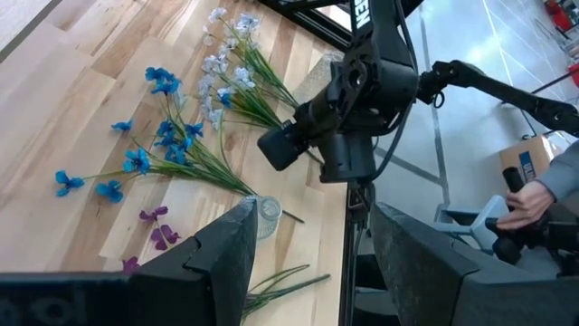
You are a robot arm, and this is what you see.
In this wrist-cam shot, is the purple flower @ [172, 235] right of the fingers?
(A) Yes
(B) No
(B) No
Is the gripper going to be short of the purple flower @ [172, 235] even after moving 500 millimeters in the direction it points?
(A) Yes
(B) No
(B) No
vertical offset, wrist-cam image, gripper line to the purple flower @ [172, 235]
(A) 164 millimeters down
(B) 164 millimeters up
(A) 164 millimeters down
